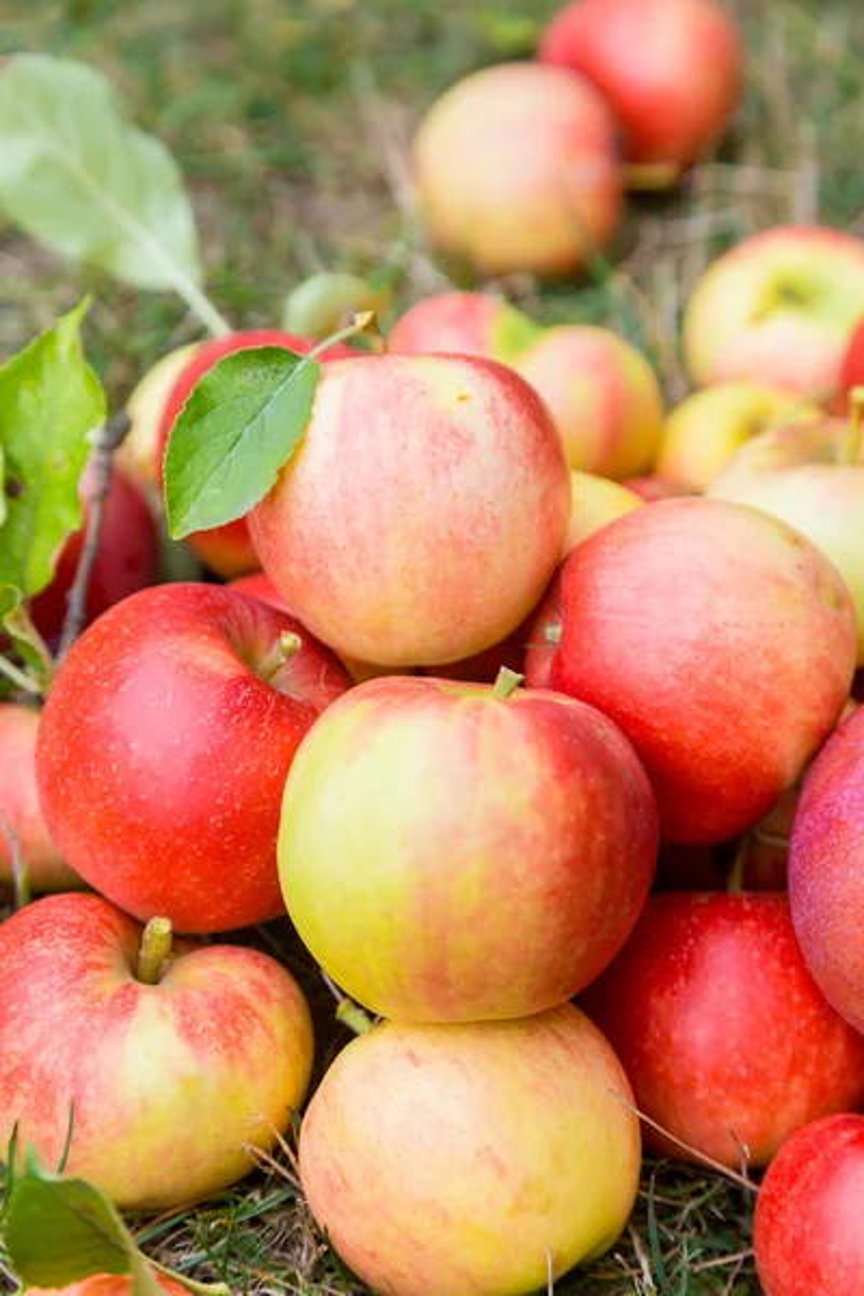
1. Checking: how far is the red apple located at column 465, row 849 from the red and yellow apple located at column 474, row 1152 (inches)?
Approx. 2.4 in.
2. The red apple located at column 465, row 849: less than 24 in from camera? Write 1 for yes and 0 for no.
1
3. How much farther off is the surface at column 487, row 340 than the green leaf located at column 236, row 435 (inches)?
Approx. 6.2 in.
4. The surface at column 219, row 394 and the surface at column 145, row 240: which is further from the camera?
The surface at column 145, row 240.
